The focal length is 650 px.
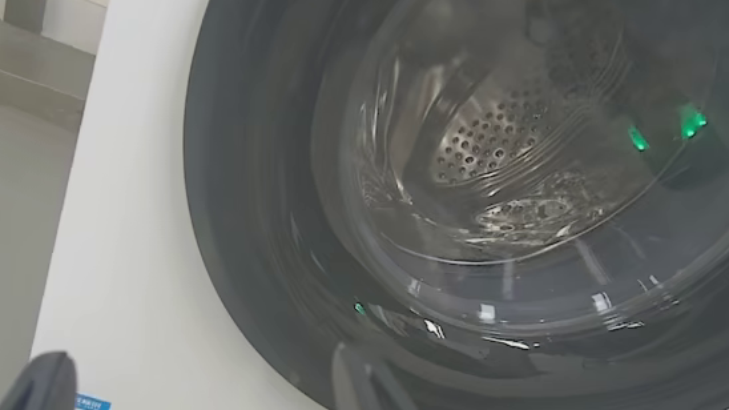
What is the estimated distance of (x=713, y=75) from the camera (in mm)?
465

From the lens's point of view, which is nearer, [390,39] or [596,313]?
[390,39]

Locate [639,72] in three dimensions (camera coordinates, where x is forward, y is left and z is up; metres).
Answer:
(0.470, -0.171, 0.083)

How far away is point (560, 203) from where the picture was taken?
522 mm

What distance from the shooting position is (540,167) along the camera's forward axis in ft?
1.663

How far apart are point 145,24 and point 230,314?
19.1 cm

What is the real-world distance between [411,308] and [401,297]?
0.011 meters

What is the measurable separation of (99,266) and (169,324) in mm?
69

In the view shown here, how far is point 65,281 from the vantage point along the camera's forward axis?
1.404 ft

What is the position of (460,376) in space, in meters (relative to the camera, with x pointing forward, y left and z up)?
(0.486, -0.067, -0.122)

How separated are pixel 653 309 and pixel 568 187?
0.338ft

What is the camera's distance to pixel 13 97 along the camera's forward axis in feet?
3.168

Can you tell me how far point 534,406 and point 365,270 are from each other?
0.534 feet

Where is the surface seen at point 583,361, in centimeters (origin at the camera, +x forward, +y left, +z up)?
(50.1, -15.1, -11.2)

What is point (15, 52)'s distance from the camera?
0.988 meters

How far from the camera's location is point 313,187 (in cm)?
41.7

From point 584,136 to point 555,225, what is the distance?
0.070 metres

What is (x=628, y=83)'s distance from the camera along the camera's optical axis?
475 mm

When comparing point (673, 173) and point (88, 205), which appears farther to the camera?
point (673, 173)

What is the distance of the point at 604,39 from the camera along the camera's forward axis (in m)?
0.454
